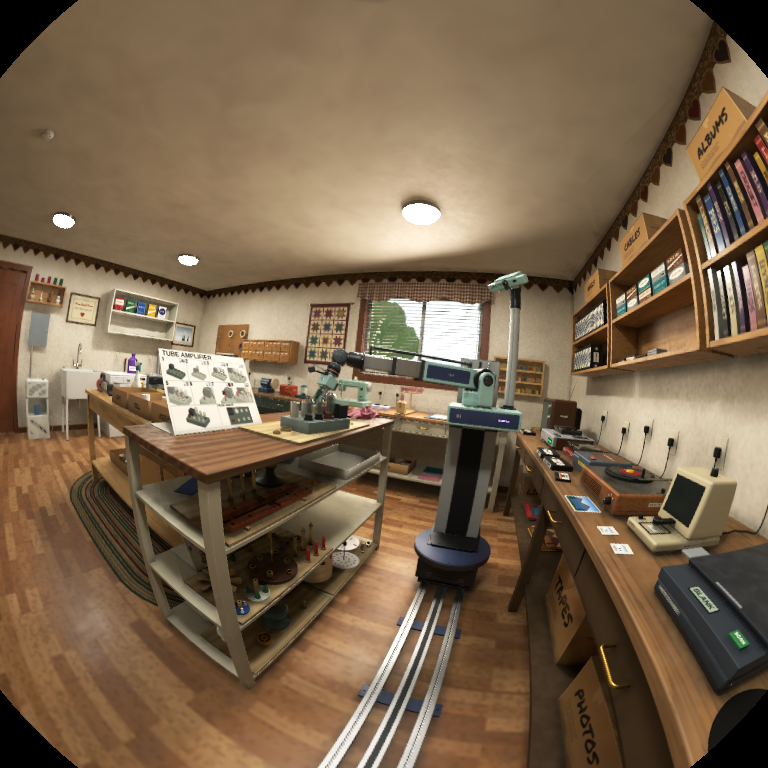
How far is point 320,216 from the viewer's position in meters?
2.197

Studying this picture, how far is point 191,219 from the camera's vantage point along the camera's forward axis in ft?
6.790

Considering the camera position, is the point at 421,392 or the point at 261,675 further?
the point at 421,392

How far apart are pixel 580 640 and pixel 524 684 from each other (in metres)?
0.355

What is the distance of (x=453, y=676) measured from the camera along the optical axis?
724mm

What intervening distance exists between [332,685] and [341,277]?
3929mm

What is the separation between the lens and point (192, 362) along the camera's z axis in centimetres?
90.9

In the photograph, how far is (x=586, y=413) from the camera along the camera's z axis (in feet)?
7.128

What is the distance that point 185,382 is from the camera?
2.788ft

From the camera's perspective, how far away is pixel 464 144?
1202 mm

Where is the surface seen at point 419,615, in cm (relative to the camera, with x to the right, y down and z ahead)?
(17.2, 112.0, 112.0)

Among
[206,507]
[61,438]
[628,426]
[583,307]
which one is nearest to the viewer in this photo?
[206,507]

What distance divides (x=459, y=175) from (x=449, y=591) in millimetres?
2453

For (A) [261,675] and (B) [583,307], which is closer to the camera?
(A) [261,675]

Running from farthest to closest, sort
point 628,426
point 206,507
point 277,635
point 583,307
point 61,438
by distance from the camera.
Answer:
point 61,438 → point 583,307 → point 628,426 → point 277,635 → point 206,507

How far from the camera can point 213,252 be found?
114.84 inches

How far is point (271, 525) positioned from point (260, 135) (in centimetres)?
191.8

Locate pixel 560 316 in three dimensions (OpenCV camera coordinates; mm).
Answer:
(1928, -737, 2780)

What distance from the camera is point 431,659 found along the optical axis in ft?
2.714

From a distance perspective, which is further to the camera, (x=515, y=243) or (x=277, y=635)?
(x=515, y=243)

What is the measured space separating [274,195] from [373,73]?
133.6 cm

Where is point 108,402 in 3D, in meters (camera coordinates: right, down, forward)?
(-1.758, 0.118, 1.306)

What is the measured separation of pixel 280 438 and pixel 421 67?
1.597 metres
